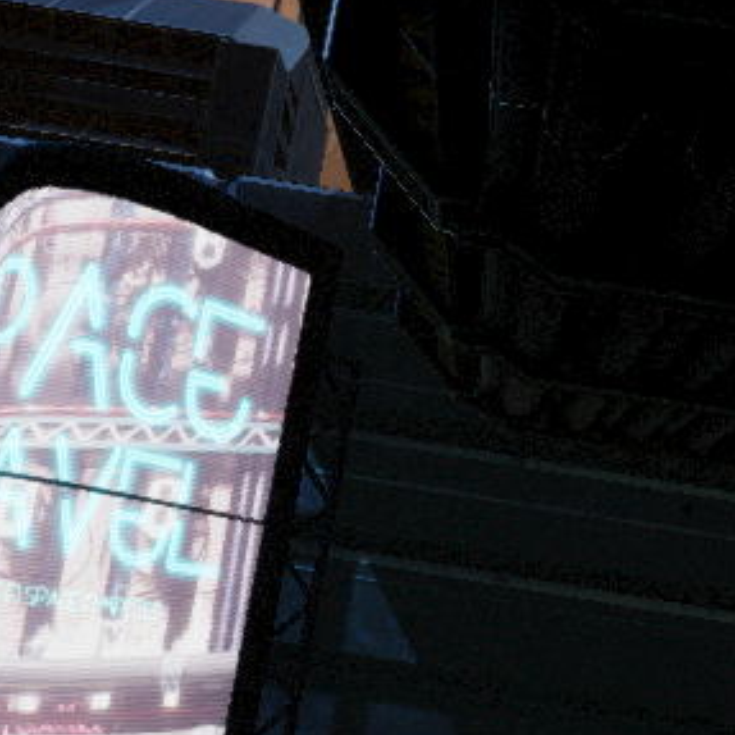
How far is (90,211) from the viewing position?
281 inches

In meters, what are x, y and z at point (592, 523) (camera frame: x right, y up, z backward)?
(1.71, -1.19, -5.96)

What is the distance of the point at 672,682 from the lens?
5548mm

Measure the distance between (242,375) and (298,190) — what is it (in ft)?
5.07

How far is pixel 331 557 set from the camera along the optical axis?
6.13 meters

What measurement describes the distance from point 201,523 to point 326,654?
1.45m

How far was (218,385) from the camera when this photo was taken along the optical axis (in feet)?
21.8

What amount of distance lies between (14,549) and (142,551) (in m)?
0.93

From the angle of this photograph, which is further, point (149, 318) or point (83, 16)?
point (83, 16)

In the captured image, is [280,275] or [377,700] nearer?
[377,700]

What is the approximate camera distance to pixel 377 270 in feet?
22.1

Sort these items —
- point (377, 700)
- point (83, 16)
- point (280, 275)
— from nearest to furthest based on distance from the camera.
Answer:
point (377, 700) → point (280, 275) → point (83, 16)

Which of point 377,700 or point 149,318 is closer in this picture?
point 377,700

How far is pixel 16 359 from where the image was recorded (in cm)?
695

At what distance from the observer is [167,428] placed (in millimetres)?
6668

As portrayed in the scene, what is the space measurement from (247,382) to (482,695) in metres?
3.02

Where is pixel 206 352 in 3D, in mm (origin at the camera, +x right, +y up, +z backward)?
(-1211, 59, -6702)

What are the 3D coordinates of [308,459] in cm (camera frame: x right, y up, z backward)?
(-43, -74, -636)

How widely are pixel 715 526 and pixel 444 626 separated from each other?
2203 millimetres

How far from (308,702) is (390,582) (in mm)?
1141

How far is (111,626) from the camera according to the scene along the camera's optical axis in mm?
6404

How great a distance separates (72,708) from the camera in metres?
6.26

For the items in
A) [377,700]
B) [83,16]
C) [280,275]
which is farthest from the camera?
[83,16]
